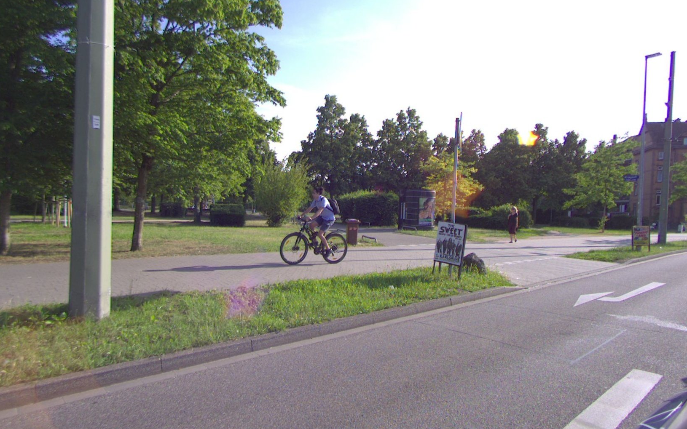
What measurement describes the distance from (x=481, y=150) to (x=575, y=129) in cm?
1381

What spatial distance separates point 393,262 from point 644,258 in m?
11.1

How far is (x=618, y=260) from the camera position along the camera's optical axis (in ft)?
51.8

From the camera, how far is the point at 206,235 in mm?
16969

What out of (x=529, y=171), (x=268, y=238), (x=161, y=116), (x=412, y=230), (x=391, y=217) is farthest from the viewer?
(x=529, y=171)

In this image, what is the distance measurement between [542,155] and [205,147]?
2124 inches

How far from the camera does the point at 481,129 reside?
55.3m

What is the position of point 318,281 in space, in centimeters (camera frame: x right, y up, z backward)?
(-47, -115, -749)

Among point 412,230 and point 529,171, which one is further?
point 529,171

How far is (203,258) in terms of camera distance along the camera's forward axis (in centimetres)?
967

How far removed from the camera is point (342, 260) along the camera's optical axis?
1058cm

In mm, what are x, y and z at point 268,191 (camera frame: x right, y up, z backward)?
(-5017, 1457, -27542)

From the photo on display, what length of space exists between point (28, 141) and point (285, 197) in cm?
1996

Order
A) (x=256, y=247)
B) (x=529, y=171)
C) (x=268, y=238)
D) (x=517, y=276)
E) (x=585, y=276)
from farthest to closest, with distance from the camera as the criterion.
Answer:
(x=529, y=171) > (x=268, y=238) > (x=256, y=247) > (x=585, y=276) > (x=517, y=276)

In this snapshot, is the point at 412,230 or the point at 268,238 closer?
the point at 268,238

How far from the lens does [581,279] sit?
34.8 feet

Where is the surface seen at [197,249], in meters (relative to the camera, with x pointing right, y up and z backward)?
(-4.14, -0.96, -11.55)

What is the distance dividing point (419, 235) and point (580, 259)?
8.01 m

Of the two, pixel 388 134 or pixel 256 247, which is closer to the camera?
pixel 256 247

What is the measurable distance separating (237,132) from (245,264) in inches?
157

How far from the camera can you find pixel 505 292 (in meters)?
8.60

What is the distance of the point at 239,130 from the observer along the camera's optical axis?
1147 cm

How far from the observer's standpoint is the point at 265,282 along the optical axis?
742cm
